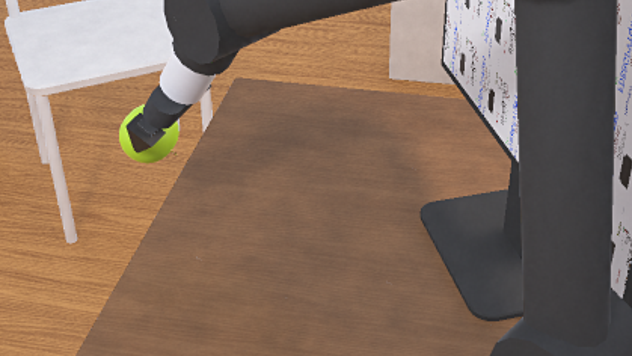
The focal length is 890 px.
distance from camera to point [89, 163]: 2552mm
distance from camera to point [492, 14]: 1031mm
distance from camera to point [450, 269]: 1084mm
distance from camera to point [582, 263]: 638mm
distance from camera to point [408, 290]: 1068mm
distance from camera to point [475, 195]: 1197mm
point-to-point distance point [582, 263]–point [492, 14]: 467mm
